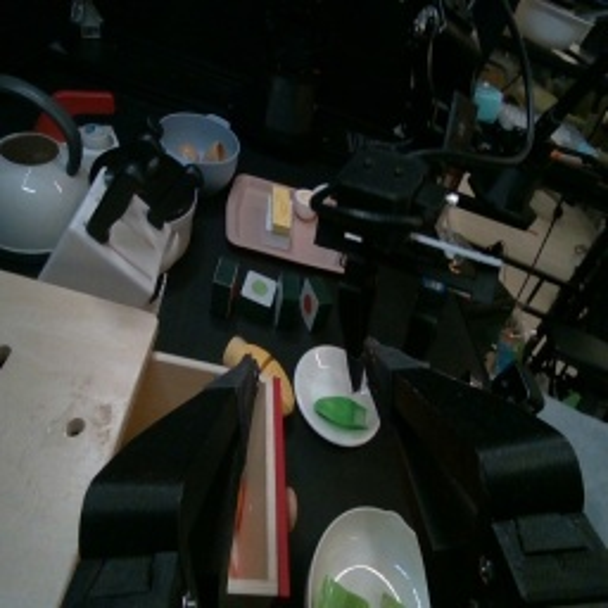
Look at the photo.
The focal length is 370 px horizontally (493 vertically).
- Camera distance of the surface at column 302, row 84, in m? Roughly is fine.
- 0.71 metres, roughly.
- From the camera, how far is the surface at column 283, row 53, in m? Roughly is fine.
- The camera is 0.68 metres from the surface at column 283, row 53.
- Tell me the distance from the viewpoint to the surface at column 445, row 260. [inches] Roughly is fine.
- 10 inches.
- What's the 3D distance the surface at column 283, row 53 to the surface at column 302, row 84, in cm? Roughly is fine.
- Around 5 centimetres, point to point.
